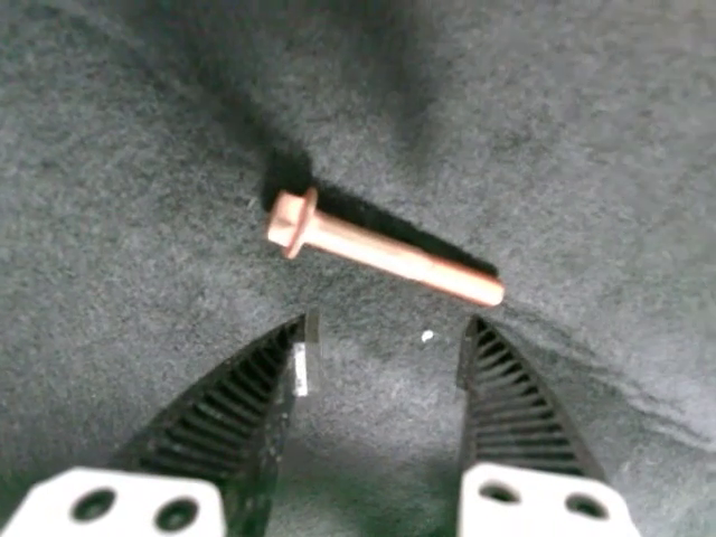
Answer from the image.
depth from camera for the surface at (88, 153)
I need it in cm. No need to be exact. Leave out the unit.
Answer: 15
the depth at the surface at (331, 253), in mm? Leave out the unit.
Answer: 159
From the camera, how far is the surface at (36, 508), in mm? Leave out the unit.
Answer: 70
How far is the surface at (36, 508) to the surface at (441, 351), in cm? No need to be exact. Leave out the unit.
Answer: 13
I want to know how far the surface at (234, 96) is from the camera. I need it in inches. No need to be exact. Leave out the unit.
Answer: 6
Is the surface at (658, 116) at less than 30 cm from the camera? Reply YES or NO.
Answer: YES
